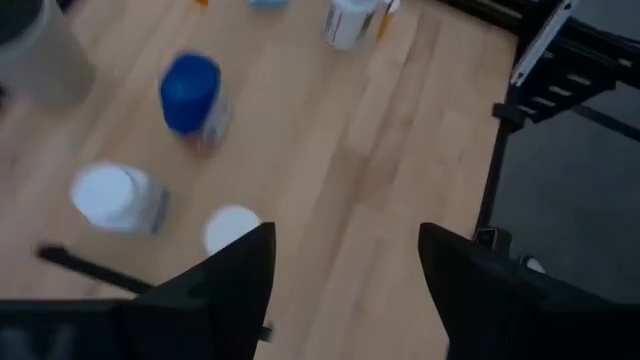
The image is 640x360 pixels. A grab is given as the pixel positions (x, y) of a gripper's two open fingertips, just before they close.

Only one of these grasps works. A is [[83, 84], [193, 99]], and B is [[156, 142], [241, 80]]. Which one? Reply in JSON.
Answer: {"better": "B", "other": "finger_hits_object"}

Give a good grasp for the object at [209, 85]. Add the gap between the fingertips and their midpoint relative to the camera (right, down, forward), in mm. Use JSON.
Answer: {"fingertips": [[164, 140], [226, 73]], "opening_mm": 80, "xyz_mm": [-106, -66, 274]}

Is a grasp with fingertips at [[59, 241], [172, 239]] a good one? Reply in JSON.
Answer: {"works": false, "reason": "slips"}

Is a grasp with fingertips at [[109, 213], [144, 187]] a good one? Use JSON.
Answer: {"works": false, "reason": "too_narrow"}

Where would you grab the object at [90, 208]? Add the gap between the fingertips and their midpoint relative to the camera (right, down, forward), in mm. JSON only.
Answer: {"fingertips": [[98, 240], [145, 161]], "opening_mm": 69, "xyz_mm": [-157, 13, 253]}

